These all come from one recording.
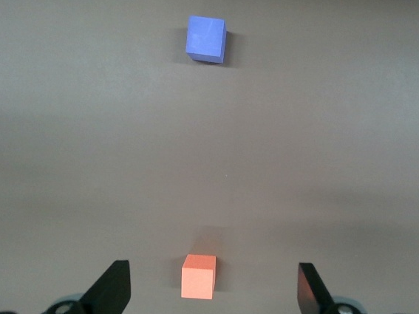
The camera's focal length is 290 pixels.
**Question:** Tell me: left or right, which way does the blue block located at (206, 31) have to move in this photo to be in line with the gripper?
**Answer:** right

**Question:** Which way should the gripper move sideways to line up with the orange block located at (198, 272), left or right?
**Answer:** left

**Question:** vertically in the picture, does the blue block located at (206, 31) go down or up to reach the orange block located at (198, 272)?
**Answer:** down

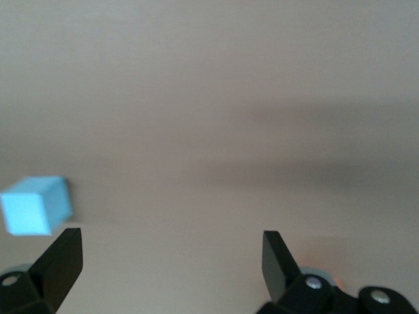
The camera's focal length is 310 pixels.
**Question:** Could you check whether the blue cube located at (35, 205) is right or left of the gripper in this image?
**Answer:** left

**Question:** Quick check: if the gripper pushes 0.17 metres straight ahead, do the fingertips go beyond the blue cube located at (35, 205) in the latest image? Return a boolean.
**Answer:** false

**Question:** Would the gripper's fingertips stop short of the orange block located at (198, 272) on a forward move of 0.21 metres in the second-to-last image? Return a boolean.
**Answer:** true

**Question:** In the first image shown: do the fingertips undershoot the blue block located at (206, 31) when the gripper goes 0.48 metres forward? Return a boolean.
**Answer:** false

